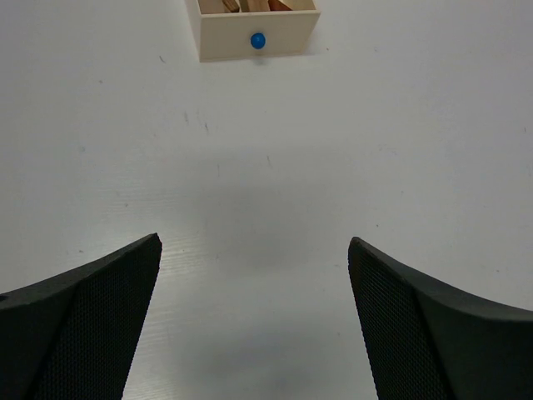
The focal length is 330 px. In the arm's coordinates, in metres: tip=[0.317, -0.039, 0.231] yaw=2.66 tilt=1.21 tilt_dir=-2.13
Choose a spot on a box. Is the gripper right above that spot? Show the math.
Box: at (225, 41)
Where the gripper would land: (219, 280)
Gap right in the image ≈ -0.012 m
Gap up in the image ≈ 0.288 m
Image right, in the arm's axes = (cos(yaw), sin(yaw)) = (cos(2.66), sin(2.66)) = (-0.886, 0.463)
Image up, in the arm's axes = (-sin(yaw), cos(yaw)) = (-0.463, -0.886)
Move = gap right * image right + gap up * image up = -0.012 * (-0.886, 0.463) + 0.288 * (-0.463, -0.886) = (-0.123, -0.261) m
Goal = tip + move = (0.317, -0.039) + (-0.123, -0.261) = (0.194, -0.300) m
Length of the move = sqrt((-0.123)^2 + (-0.261)^2) = 0.289 m
Lined up (within 0.02 m)? 0.289 >= 0.02, so no
